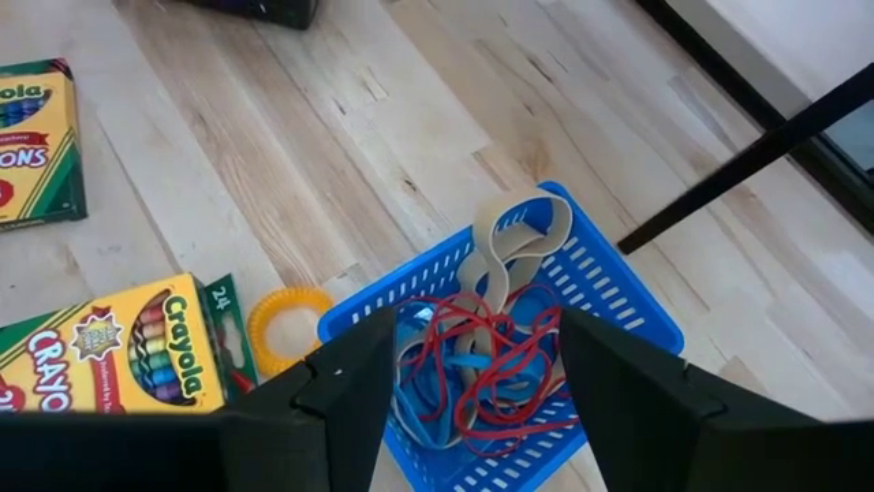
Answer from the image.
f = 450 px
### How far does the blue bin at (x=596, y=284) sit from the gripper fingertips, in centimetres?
16.4 centimetres

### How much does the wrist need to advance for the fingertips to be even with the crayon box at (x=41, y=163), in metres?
0.154 metres

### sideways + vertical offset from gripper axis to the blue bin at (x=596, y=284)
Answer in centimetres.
8.0 centimetres right; 5.3 centimetres down

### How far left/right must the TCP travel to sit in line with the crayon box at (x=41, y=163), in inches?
9.3 inches left

